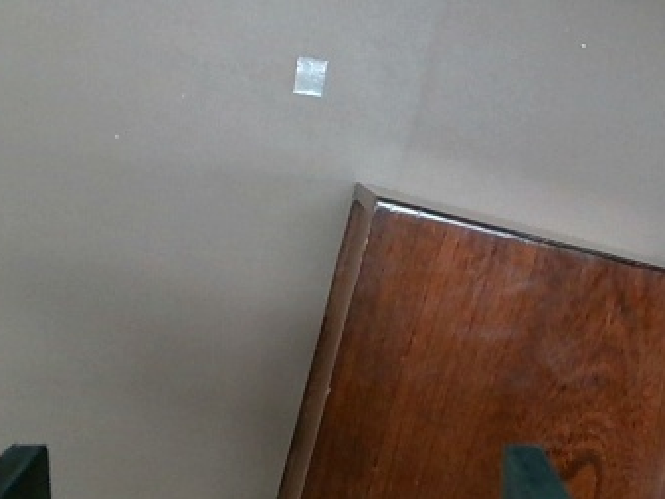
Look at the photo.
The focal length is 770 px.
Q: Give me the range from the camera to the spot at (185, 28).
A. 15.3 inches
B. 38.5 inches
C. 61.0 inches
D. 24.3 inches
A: D
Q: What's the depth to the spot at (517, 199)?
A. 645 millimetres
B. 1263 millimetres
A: A
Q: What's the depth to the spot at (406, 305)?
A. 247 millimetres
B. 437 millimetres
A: B
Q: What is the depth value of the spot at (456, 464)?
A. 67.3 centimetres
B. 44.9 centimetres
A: B
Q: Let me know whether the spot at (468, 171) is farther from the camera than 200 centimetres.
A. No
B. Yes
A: A
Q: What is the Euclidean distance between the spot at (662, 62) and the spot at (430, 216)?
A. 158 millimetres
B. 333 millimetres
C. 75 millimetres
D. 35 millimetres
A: B
